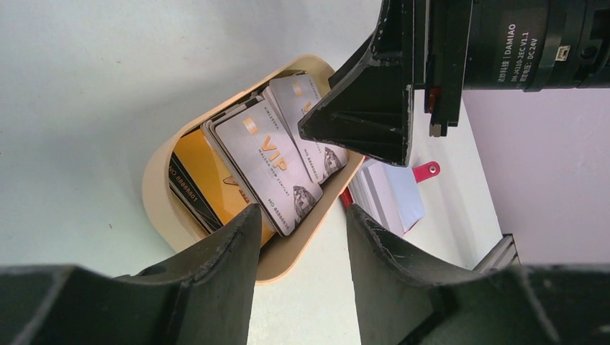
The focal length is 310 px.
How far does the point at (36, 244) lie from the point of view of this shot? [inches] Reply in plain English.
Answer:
The point at (36, 244) sits about 5.5in away.
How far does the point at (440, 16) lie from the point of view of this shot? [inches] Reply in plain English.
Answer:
The point at (440, 16) sits about 5.7in away.
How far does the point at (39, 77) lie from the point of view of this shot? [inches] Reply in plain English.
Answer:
The point at (39, 77) sits about 6.1in away.
